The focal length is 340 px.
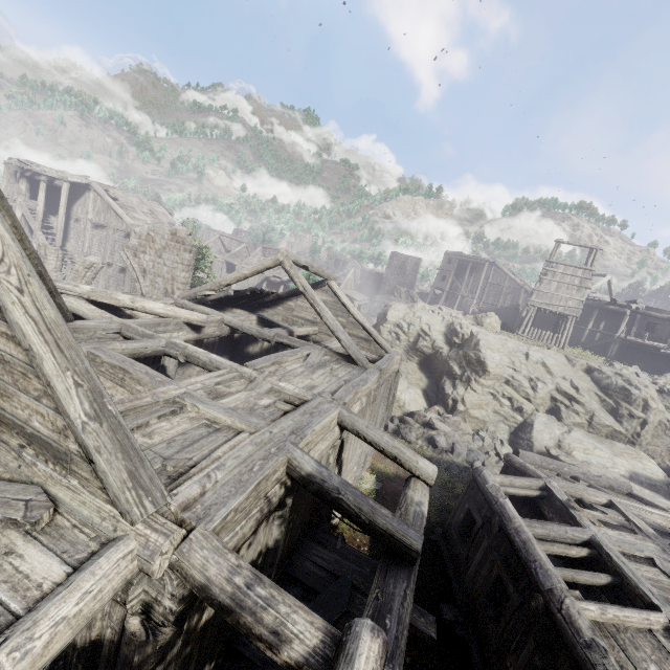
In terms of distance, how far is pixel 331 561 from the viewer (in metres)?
7.13

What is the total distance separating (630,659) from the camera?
18.7ft

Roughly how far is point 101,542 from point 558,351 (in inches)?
1112

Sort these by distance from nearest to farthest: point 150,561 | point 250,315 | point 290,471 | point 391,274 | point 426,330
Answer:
1. point 150,561
2. point 290,471
3. point 250,315
4. point 426,330
5. point 391,274

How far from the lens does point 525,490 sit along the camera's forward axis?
34.6 ft

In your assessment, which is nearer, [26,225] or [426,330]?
[426,330]

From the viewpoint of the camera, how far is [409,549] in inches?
187

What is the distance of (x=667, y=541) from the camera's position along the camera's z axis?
369 inches

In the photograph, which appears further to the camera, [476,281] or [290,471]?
[476,281]

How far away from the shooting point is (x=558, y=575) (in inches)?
272

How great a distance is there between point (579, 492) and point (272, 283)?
38.2 meters

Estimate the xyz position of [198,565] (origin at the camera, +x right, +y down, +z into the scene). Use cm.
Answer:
(-131, 221, 320)

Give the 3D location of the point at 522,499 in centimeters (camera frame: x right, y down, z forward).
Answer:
(609, 534, 1086)

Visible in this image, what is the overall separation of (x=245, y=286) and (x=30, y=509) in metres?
42.8

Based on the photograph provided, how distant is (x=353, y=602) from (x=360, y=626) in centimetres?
443

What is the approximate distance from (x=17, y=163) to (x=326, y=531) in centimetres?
3517

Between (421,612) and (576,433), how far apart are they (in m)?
17.4

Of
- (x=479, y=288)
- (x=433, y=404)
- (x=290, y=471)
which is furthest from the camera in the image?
(x=479, y=288)

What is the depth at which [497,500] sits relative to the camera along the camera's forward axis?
920 cm

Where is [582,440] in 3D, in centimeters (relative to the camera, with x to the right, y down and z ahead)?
(1381, 587, 1869)

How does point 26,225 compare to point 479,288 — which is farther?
point 479,288

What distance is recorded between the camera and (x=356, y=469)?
1224cm

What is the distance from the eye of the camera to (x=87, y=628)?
338 cm
